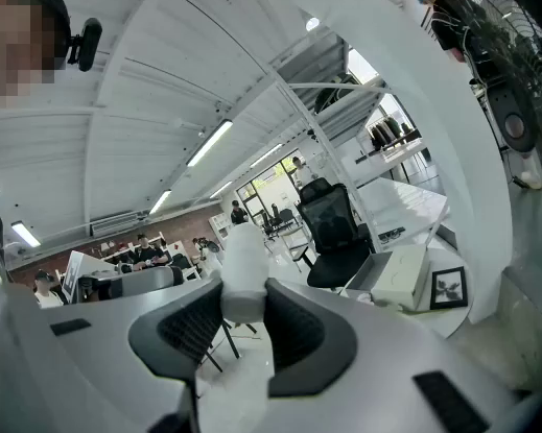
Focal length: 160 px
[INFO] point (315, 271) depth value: 136 cm
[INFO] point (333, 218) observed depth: 150 cm
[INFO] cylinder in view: yes
